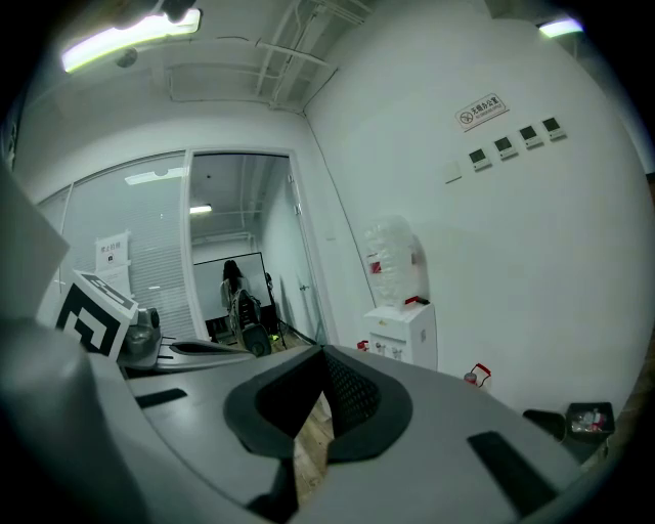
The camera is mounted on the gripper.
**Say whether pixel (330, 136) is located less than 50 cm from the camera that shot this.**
No.

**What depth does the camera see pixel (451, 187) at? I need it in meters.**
0.581 m.

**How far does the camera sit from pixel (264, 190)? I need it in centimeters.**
324.6 cm.

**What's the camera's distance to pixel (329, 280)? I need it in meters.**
1.289 m.

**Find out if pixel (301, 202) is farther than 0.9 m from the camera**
Yes.

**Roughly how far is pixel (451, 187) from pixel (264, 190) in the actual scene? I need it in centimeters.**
361.1 cm.

